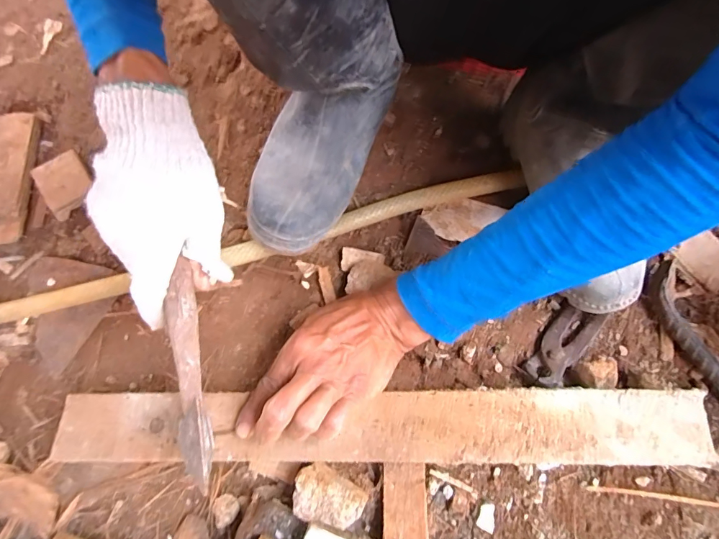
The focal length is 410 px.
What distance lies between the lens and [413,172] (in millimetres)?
465

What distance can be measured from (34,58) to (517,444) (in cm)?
68.4

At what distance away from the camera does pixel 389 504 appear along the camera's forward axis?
0.334 metres

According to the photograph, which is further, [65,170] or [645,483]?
[65,170]

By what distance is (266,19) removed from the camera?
0.243m

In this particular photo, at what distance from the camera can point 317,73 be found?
0.306 metres

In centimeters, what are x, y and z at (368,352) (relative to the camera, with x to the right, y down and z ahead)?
(0.6, 6.7, 32.9)

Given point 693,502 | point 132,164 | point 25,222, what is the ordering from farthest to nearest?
point 25,222 > point 693,502 > point 132,164

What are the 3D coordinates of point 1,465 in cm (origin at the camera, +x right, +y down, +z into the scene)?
(-31.7, 17.3, 34.1)

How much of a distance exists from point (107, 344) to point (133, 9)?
0.293 m

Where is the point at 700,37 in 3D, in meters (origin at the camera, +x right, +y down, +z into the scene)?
(0.206, -0.140, 0.268)

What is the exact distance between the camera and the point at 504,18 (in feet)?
1.124

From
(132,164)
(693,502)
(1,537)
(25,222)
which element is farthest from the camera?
(25,222)

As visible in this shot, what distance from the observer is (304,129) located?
396 millimetres

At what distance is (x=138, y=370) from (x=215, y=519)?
6.09 inches

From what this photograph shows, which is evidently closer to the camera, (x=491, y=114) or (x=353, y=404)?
(x=353, y=404)

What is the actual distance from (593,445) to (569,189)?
20.3 cm

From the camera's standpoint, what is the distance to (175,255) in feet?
1.004

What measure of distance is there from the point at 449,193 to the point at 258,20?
0.865 feet

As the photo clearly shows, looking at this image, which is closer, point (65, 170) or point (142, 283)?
point (142, 283)

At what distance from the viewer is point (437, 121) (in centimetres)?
49.7

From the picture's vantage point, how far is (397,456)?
322 mm

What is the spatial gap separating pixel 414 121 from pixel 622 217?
0.974ft
